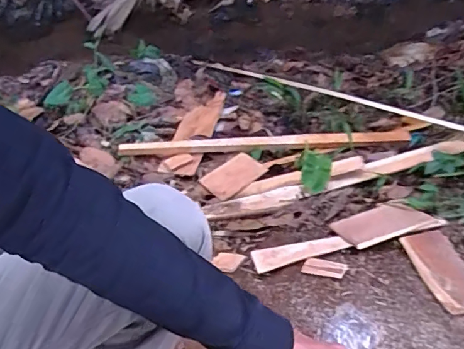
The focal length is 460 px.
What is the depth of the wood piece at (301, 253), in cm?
88.7
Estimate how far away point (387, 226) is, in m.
0.937
